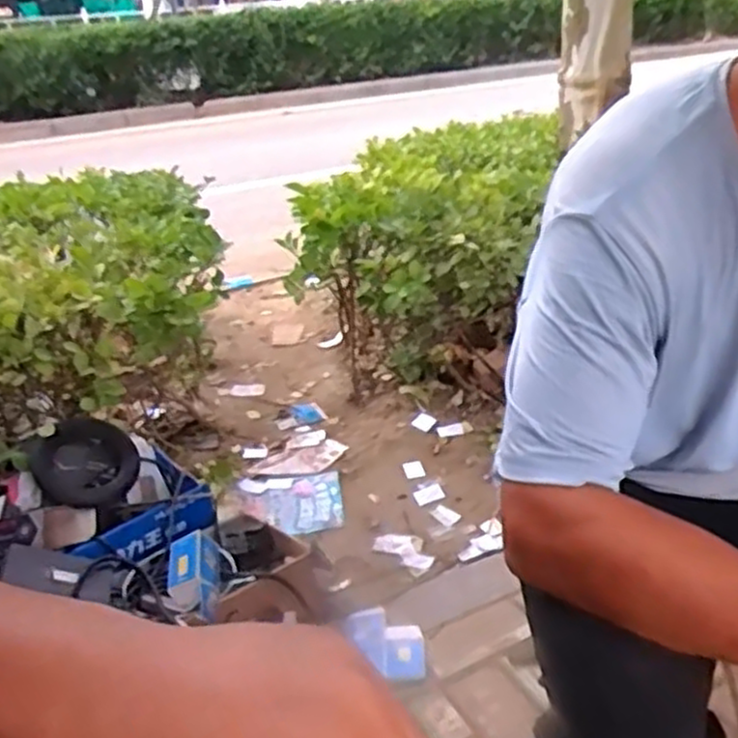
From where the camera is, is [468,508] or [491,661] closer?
[491,661]

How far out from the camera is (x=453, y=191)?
5.711ft

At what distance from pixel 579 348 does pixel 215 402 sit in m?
1.571

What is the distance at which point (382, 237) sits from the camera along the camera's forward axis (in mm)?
1817

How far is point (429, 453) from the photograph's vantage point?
1702 millimetres

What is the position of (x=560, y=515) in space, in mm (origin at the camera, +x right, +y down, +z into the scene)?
(138, 105, 546)

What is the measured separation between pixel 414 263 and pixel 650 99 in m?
1.107

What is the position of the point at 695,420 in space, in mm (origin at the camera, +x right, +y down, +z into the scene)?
(291, 46, 678)

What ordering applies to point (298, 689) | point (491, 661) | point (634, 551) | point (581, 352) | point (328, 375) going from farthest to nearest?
point (328, 375) > point (491, 661) > point (581, 352) > point (634, 551) > point (298, 689)

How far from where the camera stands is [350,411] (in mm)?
1952

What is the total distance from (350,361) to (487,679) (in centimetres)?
112.9

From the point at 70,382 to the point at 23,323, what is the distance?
0.447 ft

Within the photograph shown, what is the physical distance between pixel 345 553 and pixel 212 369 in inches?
33.47

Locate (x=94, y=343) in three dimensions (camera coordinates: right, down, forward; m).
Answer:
(-0.500, -0.047, 1.383)

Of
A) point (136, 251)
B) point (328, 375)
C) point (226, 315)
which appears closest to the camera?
point (136, 251)

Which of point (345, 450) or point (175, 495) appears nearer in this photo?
point (175, 495)

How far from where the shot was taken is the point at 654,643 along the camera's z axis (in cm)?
50.7

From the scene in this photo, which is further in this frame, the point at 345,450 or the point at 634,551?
the point at 345,450

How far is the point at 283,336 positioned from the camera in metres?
2.447

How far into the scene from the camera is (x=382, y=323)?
2182mm

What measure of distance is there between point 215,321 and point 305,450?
90.6 cm

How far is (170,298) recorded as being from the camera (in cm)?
144.1

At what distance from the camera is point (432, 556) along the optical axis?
1405 mm
